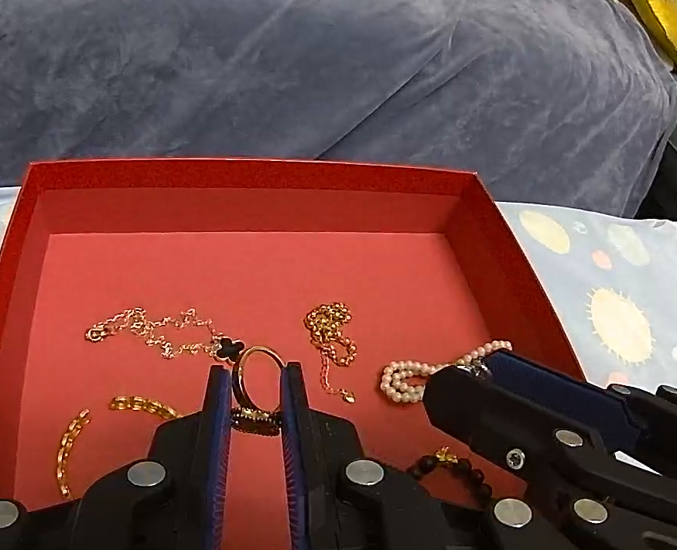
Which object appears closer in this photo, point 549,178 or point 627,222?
point 627,222

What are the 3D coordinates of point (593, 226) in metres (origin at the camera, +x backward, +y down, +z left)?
(-0.372, -0.040, -0.222)

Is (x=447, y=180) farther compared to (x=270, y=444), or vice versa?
(x=447, y=180)

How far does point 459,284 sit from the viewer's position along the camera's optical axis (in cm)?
27.3

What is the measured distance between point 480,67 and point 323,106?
281mm

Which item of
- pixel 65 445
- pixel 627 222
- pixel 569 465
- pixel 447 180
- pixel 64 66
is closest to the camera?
pixel 569 465

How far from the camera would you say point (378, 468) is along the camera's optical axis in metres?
0.08

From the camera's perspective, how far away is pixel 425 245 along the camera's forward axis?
287 millimetres

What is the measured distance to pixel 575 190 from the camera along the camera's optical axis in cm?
89.7

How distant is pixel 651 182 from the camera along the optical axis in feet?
3.18

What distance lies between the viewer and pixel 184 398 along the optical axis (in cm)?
19.0

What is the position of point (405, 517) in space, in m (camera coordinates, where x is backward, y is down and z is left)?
(-0.070, 0.039, -0.012)

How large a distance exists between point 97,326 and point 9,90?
1.763 feet

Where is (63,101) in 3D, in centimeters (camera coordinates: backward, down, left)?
(-54.7, -24.0, 37.0)

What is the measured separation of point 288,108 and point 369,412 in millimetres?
541

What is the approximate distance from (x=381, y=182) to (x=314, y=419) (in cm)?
17.8

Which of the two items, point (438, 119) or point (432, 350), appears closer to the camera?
point (432, 350)

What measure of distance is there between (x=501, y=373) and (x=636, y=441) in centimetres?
5.1

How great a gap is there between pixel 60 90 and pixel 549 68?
80.4 cm

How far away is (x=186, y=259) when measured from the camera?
236mm

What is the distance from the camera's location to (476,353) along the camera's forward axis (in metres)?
0.23

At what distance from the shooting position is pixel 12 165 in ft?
1.89

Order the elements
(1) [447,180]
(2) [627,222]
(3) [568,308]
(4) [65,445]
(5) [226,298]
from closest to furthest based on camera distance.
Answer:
1. (4) [65,445]
2. (5) [226,298]
3. (1) [447,180]
4. (3) [568,308]
5. (2) [627,222]
